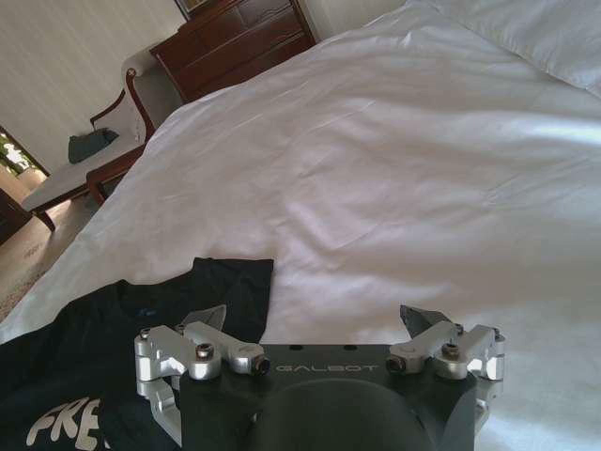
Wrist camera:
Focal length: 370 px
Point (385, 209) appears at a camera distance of 45.2 centimetres.
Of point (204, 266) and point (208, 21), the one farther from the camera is point (208, 21).
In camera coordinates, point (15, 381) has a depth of 52.5 centimetres.
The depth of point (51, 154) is 382.2 centimetres.
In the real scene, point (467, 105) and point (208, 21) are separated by 261.8 centimetres, point to point.
